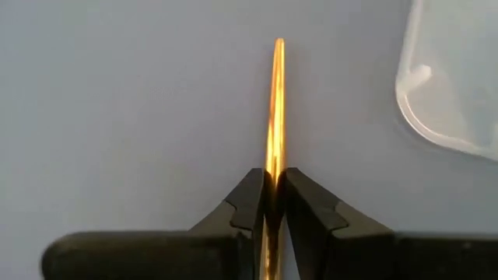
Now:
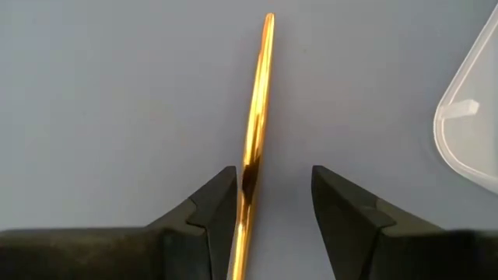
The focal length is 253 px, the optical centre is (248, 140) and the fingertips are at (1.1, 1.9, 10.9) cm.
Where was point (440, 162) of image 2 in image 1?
[414, 137]
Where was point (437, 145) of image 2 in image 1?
[407, 120]
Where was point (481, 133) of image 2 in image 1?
[444, 95]
